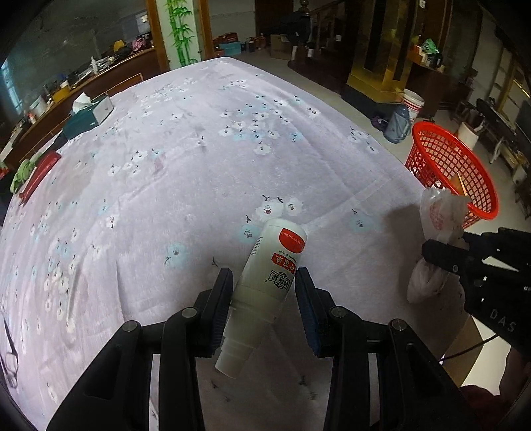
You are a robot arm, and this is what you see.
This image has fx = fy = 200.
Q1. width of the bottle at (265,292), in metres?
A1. ~0.03 m

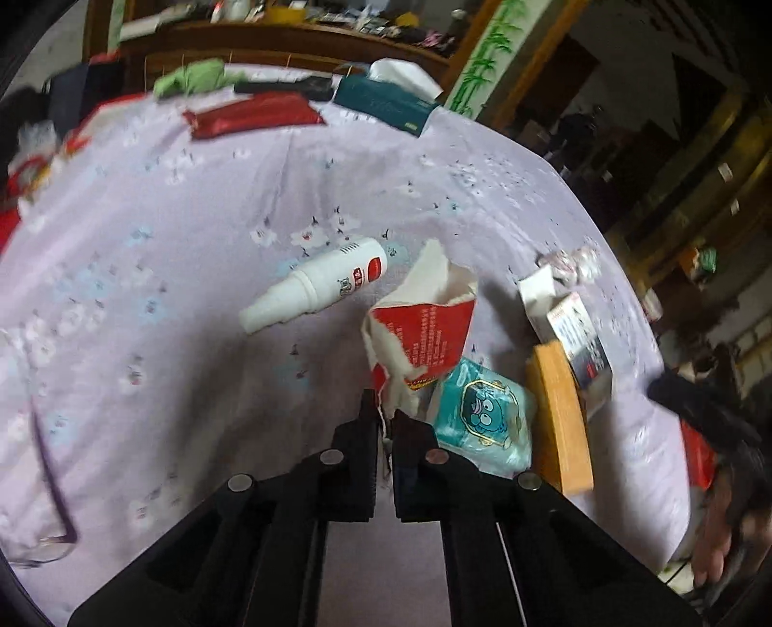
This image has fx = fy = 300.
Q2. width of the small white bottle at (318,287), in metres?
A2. ~0.03 m

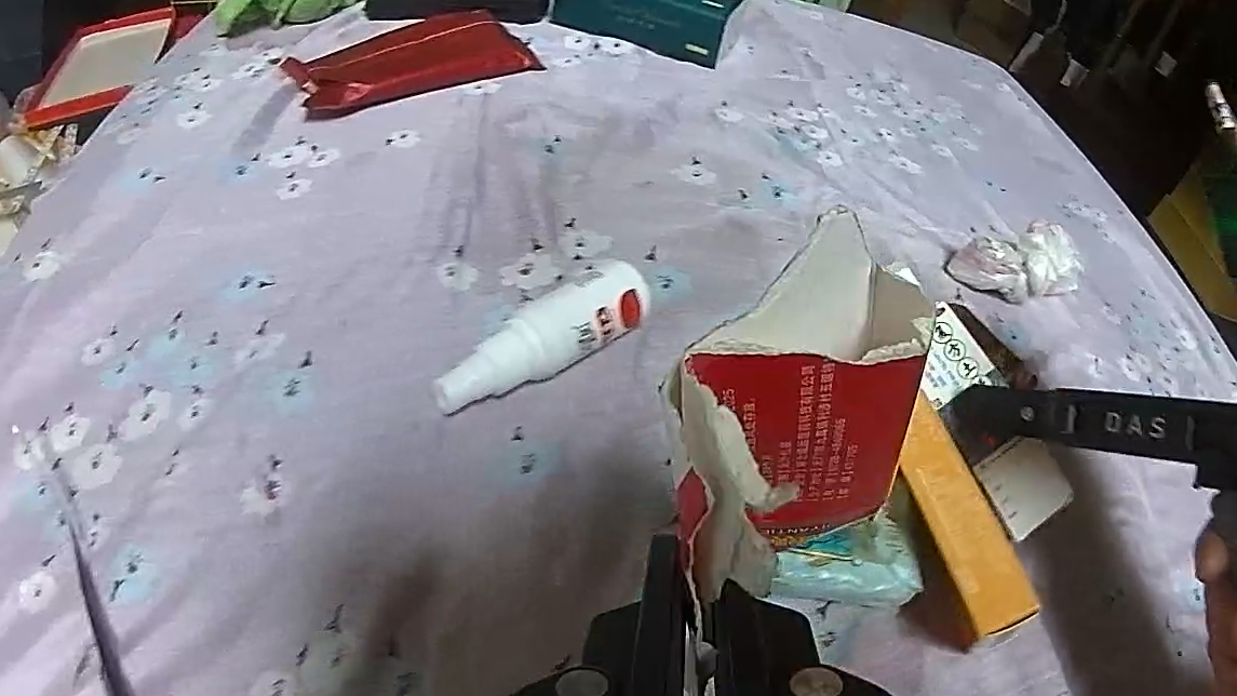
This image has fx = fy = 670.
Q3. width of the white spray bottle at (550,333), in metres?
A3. ~0.03 m

